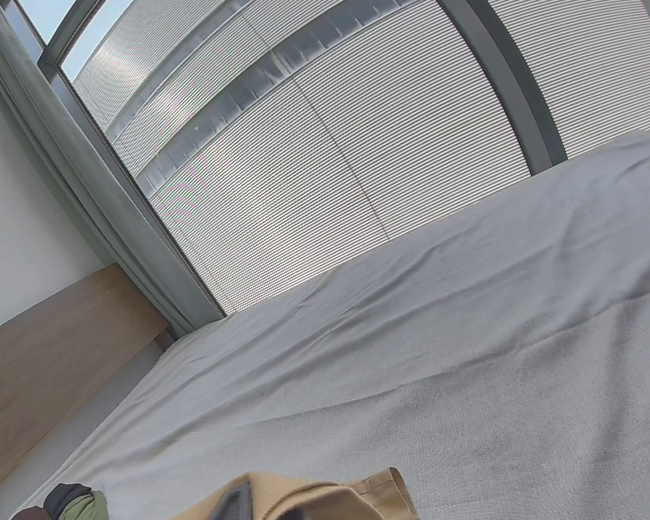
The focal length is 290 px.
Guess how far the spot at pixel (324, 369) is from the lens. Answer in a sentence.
The spot at pixel (324, 369) appears at a camera distance of 0.428 meters.
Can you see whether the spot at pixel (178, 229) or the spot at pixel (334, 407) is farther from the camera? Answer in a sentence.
Of the spot at pixel (178, 229) and the spot at pixel (334, 407), the camera is farther from the spot at pixel (178, 229).
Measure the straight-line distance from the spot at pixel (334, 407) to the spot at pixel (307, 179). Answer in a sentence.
The distance separating the spot at pixel (334, 407) and the spot at pixel (307, 179) is roughly 0.866 meters.
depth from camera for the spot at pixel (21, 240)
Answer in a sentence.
The z-distance from the camera to the spot at pixel (21, 240) is 0.809 meters.
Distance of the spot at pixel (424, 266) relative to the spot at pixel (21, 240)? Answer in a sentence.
Taking depth into account, the spot at pixel (21, 240) and the spot at pixel (424, 266) are 1.414 meters apart.
